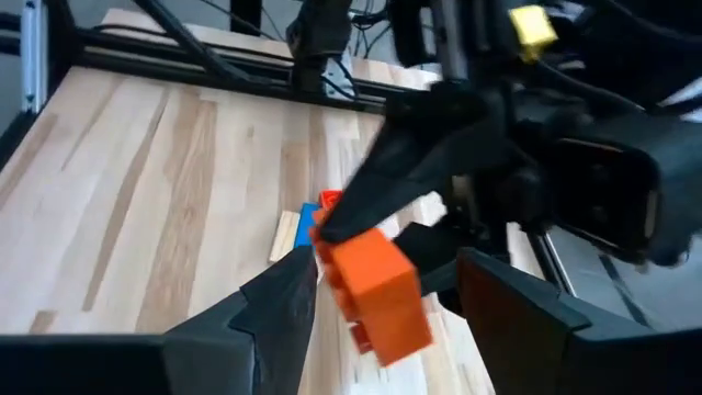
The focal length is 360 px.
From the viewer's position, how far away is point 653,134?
0.457ft

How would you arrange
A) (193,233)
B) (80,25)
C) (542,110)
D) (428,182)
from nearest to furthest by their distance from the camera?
(428,182) < (542,110) < (193,233) < (80,25)

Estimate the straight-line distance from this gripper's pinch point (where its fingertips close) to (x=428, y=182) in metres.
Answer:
0.043

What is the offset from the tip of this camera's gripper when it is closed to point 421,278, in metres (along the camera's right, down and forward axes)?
(0.017, 0.015, 0.044)

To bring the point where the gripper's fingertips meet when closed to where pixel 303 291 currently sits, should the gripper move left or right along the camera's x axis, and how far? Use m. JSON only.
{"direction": "left", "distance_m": 0.024}

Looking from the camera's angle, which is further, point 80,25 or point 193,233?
point 80,25

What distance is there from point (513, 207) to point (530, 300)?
0.361ft

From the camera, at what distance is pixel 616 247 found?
0.491 feet

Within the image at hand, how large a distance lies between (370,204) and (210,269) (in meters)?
0.343

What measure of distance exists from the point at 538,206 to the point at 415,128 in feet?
0.225

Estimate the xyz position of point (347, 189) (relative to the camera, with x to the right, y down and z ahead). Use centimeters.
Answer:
(-0.4, -0.4, 14.4)

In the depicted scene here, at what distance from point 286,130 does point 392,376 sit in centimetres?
39.9

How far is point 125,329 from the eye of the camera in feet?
1.160

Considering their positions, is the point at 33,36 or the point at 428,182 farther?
the point at 33,36

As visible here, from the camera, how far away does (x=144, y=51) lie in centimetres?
58.0

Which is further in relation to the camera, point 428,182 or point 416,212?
point 416,212

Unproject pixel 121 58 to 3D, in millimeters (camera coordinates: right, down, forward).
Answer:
(-378, -226, 561)

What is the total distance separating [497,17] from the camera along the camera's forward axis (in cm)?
14.1

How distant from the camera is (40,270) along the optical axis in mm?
364

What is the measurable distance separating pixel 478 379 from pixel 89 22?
32.36 inches

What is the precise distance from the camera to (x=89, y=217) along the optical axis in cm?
41.1

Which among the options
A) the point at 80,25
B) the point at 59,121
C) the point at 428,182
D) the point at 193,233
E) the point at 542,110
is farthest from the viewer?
the point at 80,25

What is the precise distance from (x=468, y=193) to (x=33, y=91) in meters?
0.588

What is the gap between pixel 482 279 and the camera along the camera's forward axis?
0.090 meters

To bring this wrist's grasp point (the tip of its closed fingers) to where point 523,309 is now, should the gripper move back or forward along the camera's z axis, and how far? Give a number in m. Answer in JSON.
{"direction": "back", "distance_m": 0.037}

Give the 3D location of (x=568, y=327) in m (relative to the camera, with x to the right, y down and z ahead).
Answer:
(0.036, 0.022, 0.060)

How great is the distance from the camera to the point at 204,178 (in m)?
0.488
